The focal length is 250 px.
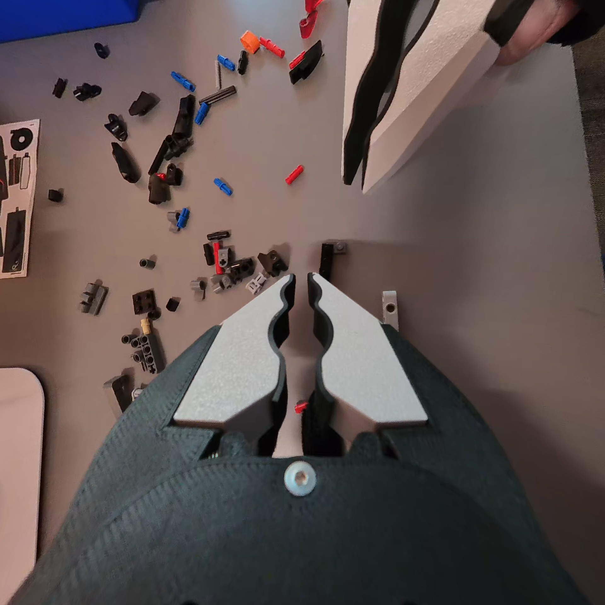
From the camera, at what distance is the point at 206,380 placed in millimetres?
73

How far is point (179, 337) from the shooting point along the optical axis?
0.19 metres

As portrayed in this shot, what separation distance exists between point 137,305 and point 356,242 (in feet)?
0.57

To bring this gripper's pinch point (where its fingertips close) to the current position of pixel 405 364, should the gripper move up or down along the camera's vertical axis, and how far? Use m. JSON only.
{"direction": "down", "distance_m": 0.035}

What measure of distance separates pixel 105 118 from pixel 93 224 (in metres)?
0.10

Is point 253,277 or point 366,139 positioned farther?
point 253,277

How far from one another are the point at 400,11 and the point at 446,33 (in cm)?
3.2

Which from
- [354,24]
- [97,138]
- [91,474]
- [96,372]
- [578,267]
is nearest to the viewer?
[91,474]

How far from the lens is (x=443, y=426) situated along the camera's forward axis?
0.203 feet

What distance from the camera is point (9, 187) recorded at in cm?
23.7

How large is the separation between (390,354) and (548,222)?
15.7 centimetres

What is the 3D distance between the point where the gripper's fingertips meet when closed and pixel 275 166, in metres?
0.10

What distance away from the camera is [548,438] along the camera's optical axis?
145 millimetres

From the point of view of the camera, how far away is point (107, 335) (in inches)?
8.02

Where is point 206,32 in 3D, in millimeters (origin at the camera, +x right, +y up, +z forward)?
(-81, 228, 214)

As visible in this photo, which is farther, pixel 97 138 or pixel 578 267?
pixel 97 138

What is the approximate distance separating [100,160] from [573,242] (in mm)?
356

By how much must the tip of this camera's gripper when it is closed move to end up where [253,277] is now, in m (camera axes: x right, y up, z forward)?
(-0.036, 0.003, 0.035)

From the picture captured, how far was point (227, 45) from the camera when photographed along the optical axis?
0.21 meters

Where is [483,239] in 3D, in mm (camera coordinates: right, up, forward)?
(115, 40, 161)

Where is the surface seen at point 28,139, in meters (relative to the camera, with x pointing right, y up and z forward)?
(-0.256, 0.153, 0.237)

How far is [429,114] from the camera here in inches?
3.76

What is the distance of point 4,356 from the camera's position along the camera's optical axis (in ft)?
0.72

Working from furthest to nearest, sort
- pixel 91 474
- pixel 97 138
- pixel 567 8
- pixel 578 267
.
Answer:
pixel 97 138, pixel 578 267, pixel 567 8, pixel 91 474

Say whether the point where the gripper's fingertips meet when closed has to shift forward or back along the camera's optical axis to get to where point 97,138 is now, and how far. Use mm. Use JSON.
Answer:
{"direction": "forward", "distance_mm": 73}

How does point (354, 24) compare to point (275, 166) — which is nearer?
point (354, 24)

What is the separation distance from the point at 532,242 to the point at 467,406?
148 mm
